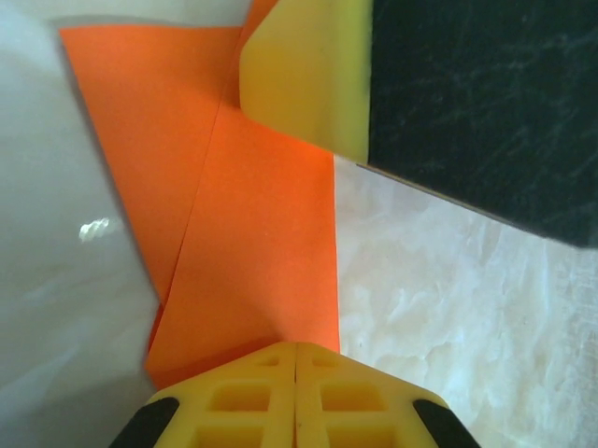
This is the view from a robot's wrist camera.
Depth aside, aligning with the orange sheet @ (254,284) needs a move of 0.010m left and 0.020m up.
